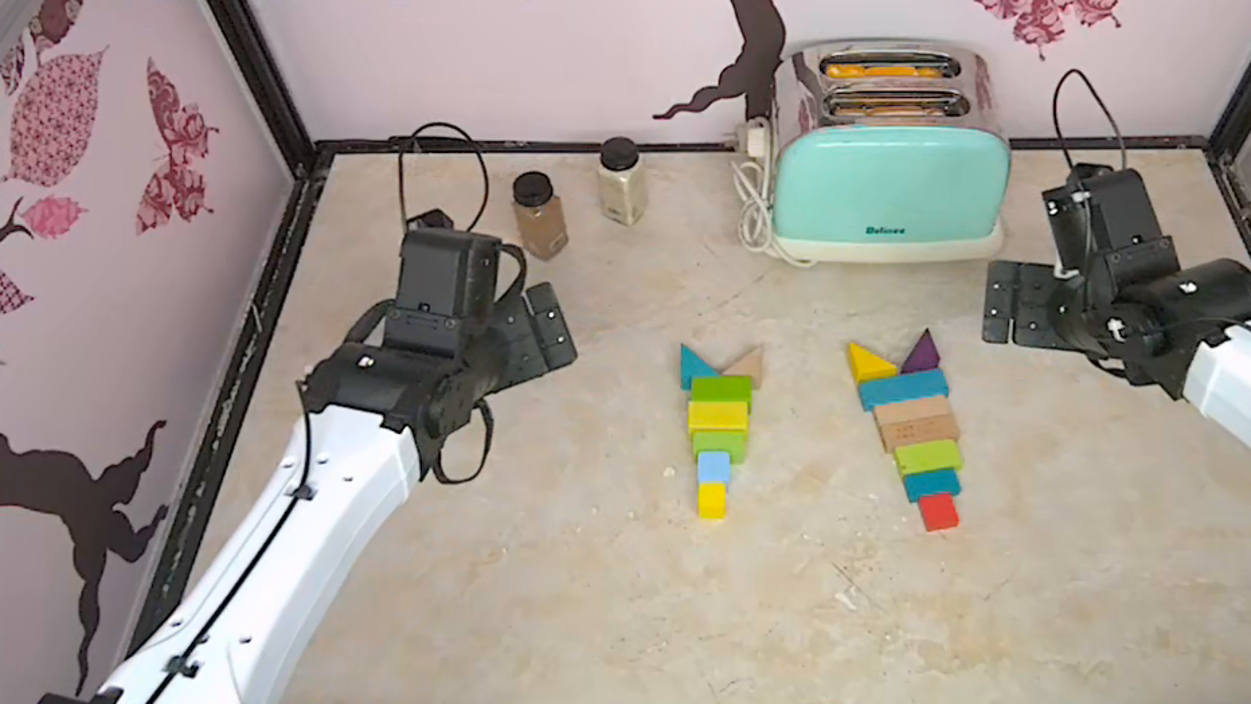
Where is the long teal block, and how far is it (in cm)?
(933, 384), 101.6 cm
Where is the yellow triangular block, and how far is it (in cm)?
(861, 364), 100.8 cm
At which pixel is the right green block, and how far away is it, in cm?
(910, 456), 96.0 cm
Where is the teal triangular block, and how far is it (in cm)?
(691, 364), 101.8 cm
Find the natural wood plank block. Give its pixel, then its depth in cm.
(898, 426), 97.5 cm
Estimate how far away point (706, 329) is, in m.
1.068
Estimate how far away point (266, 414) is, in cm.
101.5
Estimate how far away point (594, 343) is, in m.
1.057
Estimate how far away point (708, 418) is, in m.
0.969
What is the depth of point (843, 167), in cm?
102.1
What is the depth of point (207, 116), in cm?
106.6
